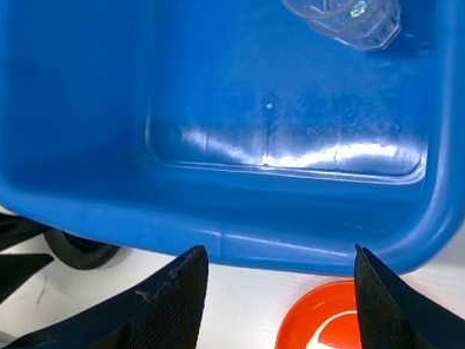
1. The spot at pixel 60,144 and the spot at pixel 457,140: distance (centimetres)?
approx. 34.6 cm
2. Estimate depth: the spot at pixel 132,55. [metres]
approx. 0.487 m
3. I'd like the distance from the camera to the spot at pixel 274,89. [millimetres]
approx. 414 mm
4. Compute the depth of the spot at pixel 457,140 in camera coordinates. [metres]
approx. 0.198 m
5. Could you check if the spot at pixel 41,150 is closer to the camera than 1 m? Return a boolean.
true
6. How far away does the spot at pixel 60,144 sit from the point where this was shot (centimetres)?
approx. 43.5 cm
